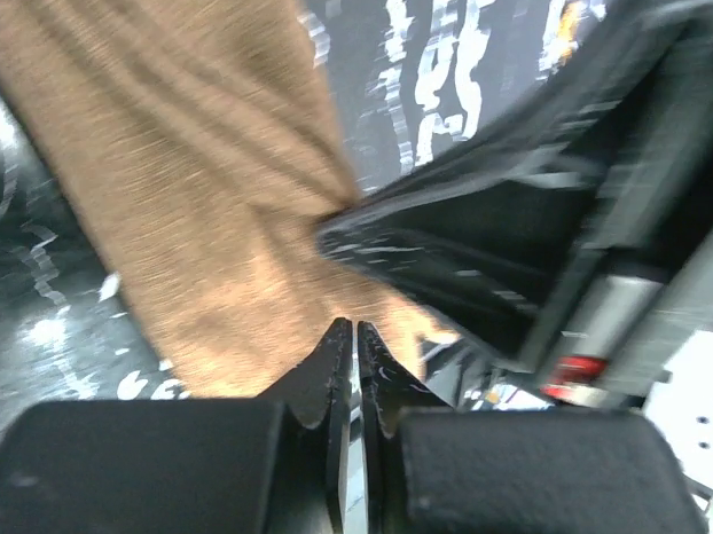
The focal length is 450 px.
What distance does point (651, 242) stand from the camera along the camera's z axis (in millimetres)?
90

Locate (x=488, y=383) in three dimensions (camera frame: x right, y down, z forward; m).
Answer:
(0.137, 0.120, 0.457)

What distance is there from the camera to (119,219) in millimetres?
137

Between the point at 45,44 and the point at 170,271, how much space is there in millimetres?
70

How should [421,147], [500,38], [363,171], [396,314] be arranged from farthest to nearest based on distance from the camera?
[500,38] → [421,147] → [363,171] → [396,314]

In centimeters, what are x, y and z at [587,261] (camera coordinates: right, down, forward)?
(5.2, -0.1, 9.9)

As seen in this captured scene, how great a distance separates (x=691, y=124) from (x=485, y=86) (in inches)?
9.15

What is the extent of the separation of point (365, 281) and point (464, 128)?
0.162 m

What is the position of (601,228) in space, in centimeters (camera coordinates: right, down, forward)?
(5.1, -0.8, 9.2)

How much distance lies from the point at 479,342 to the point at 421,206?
45 mm

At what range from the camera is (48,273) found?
13.1 cm

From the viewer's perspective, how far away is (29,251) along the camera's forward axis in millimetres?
126

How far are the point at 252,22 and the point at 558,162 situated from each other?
0.097 meters

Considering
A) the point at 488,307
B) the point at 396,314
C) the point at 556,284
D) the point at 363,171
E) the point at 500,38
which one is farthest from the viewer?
the point at 500,38

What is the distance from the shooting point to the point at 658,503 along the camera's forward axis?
29mm

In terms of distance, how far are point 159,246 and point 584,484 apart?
0.463ft

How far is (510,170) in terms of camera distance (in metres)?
0.099

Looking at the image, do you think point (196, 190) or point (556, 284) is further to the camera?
point (196, 190)

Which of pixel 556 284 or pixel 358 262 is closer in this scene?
pixel 556 284

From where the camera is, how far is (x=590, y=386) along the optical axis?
11.7 cm

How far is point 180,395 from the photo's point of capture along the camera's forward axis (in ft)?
0.591

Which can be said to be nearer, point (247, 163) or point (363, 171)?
point (247, 163)

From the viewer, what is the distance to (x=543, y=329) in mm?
119
